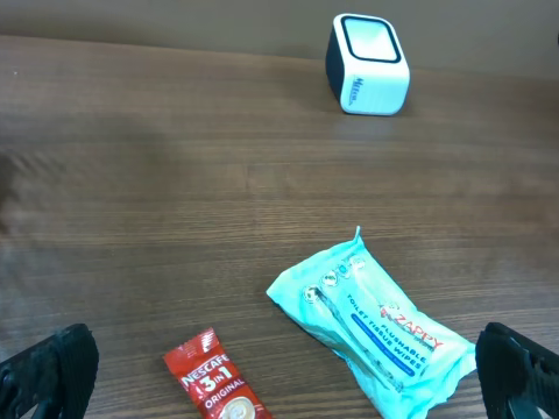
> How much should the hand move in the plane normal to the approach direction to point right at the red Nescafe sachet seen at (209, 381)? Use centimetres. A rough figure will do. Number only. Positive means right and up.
[-5, -11]
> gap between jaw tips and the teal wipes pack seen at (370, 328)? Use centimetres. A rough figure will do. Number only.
16
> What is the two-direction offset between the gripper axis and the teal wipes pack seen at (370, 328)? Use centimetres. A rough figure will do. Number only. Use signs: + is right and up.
[5, -10]
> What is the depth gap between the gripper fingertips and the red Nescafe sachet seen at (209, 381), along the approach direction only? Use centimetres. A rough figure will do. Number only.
8
